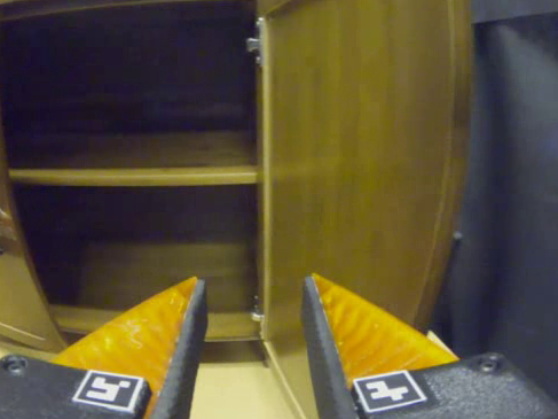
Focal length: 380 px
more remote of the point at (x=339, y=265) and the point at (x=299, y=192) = the point at (x=299, y=192)
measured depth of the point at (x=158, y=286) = 62 cm
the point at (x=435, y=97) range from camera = 11 cm
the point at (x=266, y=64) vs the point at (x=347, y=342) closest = the point at (x=347, y=342)
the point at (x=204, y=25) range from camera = 55 cm
